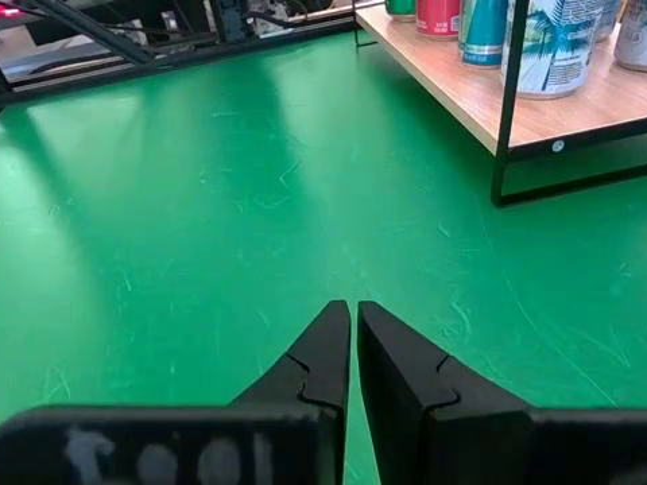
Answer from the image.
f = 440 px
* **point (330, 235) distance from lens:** 30.3 cm
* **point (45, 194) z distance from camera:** 40.2 cm
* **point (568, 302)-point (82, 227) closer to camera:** Point (568, 302)
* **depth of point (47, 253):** 33.0 cm
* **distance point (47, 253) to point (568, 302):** 35.8 cm
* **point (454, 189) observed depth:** 32.6 cm
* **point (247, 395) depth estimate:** 6.2 cm
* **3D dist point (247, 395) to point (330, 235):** 24.2 cm
